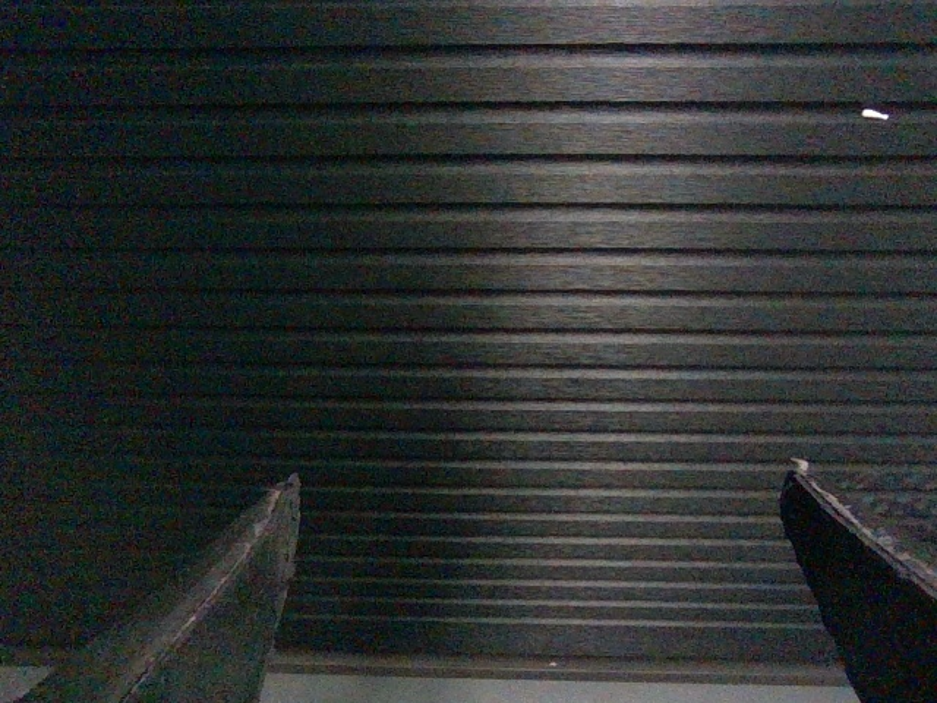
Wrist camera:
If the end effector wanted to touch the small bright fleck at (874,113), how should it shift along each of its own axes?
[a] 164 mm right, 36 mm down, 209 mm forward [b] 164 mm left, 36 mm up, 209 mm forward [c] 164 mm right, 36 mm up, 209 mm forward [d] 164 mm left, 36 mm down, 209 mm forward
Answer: [c] 164 mm right, 36 mm up, 209 mm forward
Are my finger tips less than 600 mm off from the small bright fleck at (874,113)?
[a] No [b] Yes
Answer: [b] Yes
